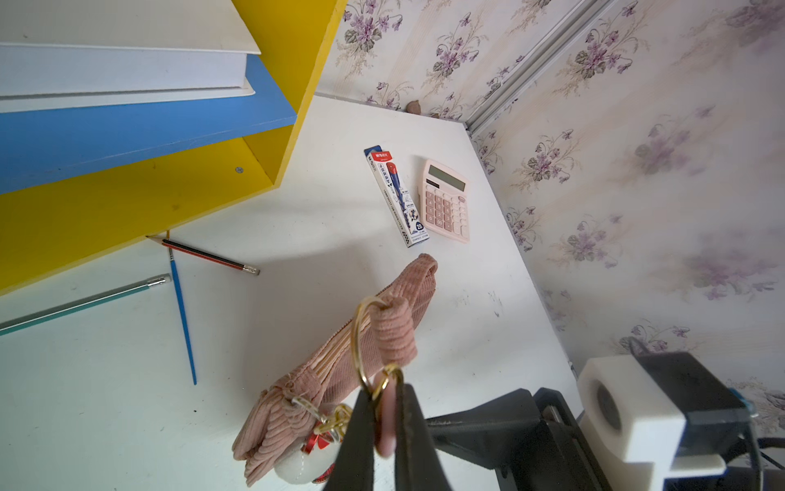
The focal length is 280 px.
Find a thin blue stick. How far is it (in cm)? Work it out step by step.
Pixel: (176, 278)
Endpoints: (169, 248), (196, 382)
Size in the image = √((196 − 169)² + (382 − 248)²) = 137 px
Physical size ≈ 14.0 cm
Distance from the camera = focal length × physical size ÷ size in the image = 280 × 14.0 ÷ 137 = 28.6 cm
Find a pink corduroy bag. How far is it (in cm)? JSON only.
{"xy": [276, 411], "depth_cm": 23.6}
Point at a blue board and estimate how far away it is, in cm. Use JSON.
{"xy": [181, 127], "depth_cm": 22.8}
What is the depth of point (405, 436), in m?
0.071
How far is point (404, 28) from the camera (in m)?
0.506
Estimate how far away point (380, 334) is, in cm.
9.7
